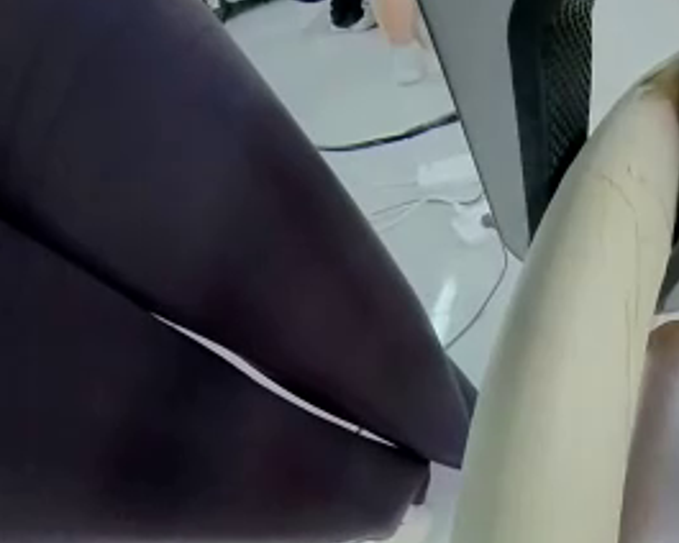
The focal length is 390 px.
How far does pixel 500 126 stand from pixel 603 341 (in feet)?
0.181

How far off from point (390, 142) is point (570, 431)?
1245mm

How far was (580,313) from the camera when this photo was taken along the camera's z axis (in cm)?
6.5

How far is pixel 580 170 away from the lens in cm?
8.4

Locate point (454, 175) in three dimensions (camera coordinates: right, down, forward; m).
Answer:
(0.279, -0.258, 1.018)

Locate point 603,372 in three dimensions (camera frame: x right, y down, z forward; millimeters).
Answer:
(48, 17, 59)

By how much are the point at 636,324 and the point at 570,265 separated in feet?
0.066

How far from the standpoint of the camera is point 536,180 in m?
0.088

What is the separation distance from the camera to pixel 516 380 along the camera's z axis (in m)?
0.065

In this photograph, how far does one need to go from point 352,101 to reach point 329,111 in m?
0.088

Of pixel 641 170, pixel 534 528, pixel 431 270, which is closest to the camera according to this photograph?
pixel 534 528

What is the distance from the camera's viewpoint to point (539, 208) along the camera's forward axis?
9.2cm

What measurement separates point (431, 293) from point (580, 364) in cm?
84.2

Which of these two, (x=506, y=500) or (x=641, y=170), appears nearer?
(x=506, y=500)

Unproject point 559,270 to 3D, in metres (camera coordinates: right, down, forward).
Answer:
(0.043, -0.002, 0.071)

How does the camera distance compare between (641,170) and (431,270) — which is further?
(431,270)

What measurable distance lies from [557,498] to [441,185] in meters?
1.029

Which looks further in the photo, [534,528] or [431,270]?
[431,270]

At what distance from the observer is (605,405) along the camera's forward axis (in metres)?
0.055

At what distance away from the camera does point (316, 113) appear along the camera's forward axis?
1533mm

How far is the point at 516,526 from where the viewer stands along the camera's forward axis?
4.9cm

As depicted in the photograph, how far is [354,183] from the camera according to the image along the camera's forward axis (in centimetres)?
119.4

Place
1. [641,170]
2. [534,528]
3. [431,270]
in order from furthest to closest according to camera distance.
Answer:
1. [431,270]
2. [641,170]
3. [534,528]
